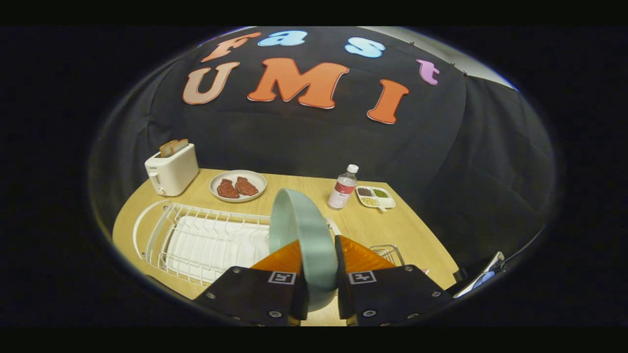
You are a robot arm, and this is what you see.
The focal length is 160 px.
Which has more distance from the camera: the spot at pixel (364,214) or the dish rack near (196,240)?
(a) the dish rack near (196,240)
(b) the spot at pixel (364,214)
b
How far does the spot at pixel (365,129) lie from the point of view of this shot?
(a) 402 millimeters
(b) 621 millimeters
b
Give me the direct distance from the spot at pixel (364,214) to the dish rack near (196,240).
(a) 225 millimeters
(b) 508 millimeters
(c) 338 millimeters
b
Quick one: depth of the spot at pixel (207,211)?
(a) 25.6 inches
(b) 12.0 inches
b
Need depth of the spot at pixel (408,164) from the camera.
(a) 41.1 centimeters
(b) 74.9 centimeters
b
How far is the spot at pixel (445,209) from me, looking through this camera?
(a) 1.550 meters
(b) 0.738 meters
b
